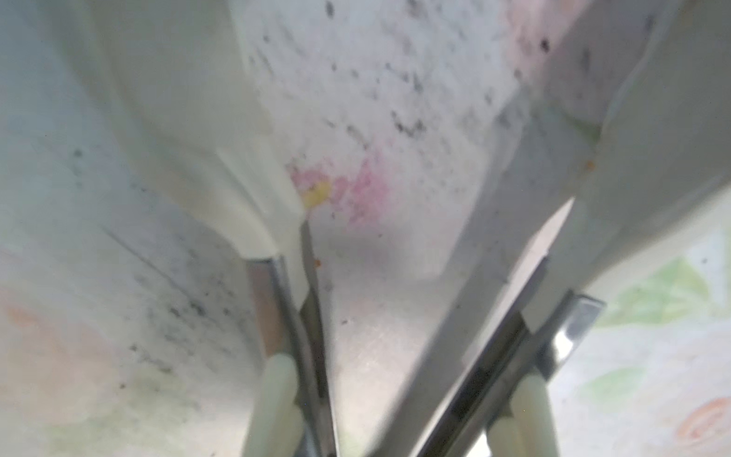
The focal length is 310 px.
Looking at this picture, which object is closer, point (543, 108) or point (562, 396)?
point (543, 108)

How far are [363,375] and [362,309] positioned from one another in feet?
0.073

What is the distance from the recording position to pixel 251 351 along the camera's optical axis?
0.090 meters

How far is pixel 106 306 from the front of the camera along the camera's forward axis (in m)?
0.084

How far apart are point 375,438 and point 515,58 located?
0.359ft

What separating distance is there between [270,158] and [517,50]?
55mm

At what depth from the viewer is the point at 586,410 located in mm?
100

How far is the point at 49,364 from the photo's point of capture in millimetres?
91

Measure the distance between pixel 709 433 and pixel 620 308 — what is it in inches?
3.07

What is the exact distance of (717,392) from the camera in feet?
0.322

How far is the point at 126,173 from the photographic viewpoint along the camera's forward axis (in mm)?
72

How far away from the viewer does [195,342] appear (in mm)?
89

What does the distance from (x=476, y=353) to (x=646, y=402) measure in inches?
2.66

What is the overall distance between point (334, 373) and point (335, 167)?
0.188ft

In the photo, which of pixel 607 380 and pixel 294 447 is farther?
pixel 607 380

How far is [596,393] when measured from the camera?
0.319 feet

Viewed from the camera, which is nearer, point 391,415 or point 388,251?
point 388,251

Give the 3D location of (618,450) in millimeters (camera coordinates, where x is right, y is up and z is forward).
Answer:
(96, -78, 108)

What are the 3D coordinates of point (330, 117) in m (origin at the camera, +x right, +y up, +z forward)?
(-0.007, 0.021, 0.068)

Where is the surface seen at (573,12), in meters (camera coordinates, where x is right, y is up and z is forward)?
(0.041, 0.039, 0.060)

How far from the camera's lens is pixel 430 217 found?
7.5 centimetres
